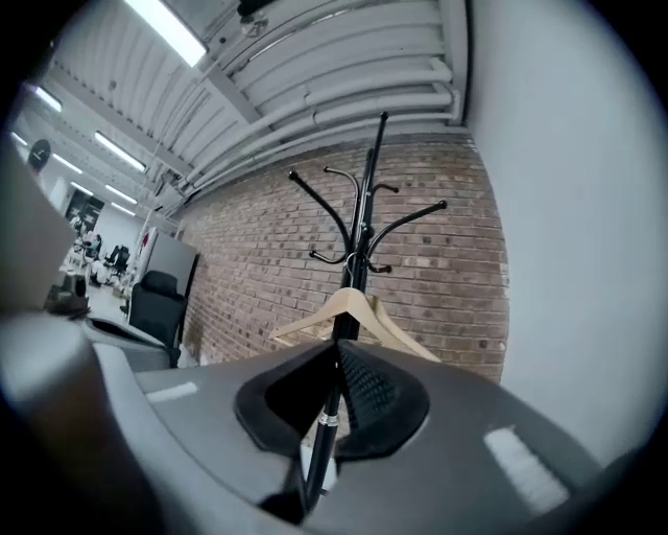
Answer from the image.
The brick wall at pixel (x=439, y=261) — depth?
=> about 0.648 meters
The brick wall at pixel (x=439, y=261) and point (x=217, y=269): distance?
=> about 1.677 meters
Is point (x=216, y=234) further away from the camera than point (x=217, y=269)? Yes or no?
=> yes
